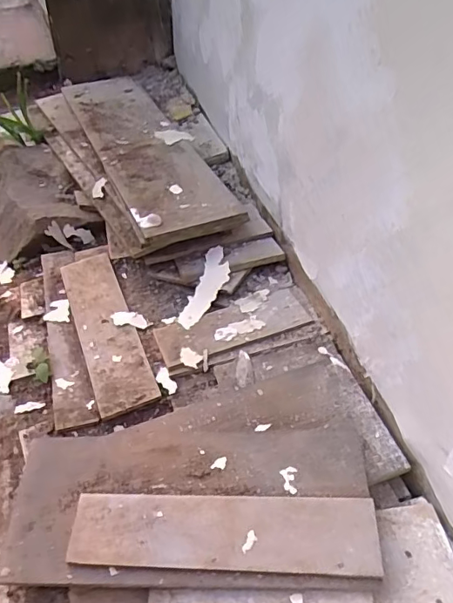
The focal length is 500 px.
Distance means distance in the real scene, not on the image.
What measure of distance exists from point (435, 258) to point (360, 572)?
266 millimetres

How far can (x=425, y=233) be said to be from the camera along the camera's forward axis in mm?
424

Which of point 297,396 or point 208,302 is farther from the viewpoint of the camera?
point 208,302

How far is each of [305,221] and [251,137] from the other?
21.5cm

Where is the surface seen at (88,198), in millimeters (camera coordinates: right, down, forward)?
(-236, -175, 856)

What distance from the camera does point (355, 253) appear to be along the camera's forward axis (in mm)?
540

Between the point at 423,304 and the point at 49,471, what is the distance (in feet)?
1.343

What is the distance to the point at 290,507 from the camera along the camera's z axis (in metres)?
0.458

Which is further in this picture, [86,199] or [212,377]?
[86,199]

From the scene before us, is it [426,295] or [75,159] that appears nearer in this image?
[426,295]

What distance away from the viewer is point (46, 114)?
1.120 meters

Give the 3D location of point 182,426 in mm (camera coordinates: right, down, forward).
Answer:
(-49, 139, 547)

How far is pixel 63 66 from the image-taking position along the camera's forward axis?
1.209m

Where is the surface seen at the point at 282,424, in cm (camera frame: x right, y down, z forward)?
(6.0, 13.4, 53.9)

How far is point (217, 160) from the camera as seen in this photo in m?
0.907

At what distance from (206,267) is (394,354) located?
0.304 m

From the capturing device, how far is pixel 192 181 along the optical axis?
2.550 ft

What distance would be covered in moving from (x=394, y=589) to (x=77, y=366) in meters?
0.427

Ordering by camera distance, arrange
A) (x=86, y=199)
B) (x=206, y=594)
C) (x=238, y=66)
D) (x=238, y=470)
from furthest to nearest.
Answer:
(x=86, y=199), (x=238, y=66), (x=238, y=470), (x=206, y=594)

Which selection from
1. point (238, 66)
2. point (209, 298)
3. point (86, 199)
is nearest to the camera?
point (209, 298)

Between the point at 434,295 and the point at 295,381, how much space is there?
202mm

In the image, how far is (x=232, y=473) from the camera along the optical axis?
0.494 meters

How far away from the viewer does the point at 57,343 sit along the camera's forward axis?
661mm
